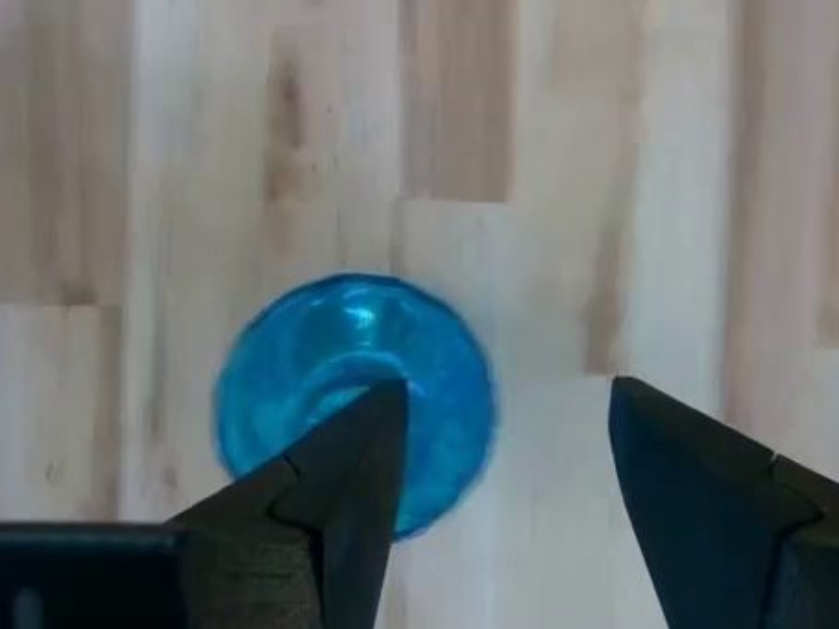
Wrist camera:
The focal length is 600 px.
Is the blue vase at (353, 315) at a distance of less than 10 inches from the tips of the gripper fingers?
Yes.

